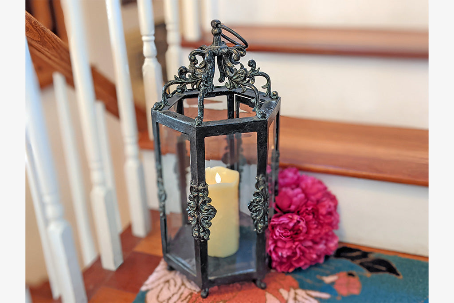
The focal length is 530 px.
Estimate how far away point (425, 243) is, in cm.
104.8
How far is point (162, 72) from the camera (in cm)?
108.2
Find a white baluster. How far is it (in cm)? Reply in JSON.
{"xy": [74, 170], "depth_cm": 137.3}
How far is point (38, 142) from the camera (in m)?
0.89
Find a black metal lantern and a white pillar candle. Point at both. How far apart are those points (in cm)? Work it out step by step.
Black metal lantern: at (235, 154), depth ≈ 92.7 cm
White pillar candle: at (224, 211), depth ≈ 91.0 cm
Difference across the image ≈ 10.0 cm
Depth difference = 92.7 - 91.0 = 1.7 cm
Total distance = sqrt(difference across the image^2 + depth difference^2) = sqrt(10.0^2 + 1.7^2) = 10.1 cm
